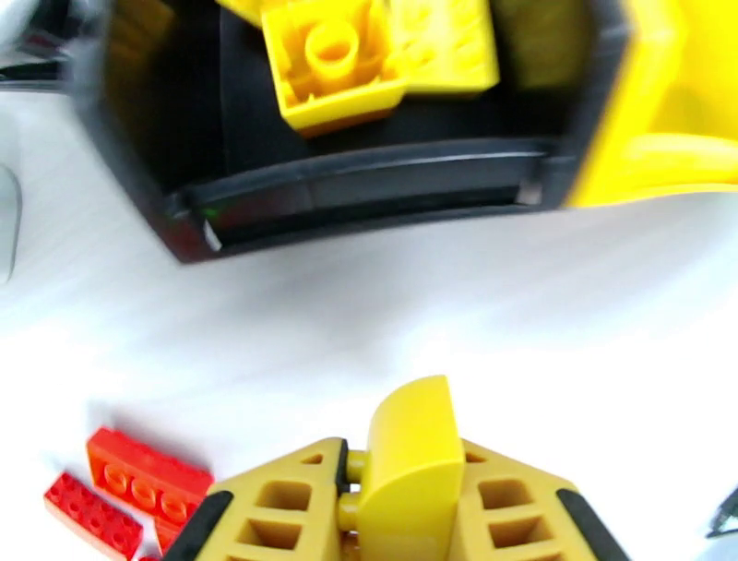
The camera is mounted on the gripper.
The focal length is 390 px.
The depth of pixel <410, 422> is 7.0 centimeters.
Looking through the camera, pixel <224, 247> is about 9.8 centimeters away.
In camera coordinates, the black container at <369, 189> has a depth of 9.3 centimeters.
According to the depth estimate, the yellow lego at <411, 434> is 6.6 centimeters from the camera.
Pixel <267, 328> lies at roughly 13.5 centimeters from the camera.
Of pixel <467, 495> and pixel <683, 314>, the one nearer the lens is pixel <467, 495>.
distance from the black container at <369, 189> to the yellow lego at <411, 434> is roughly 5.7 centimeters
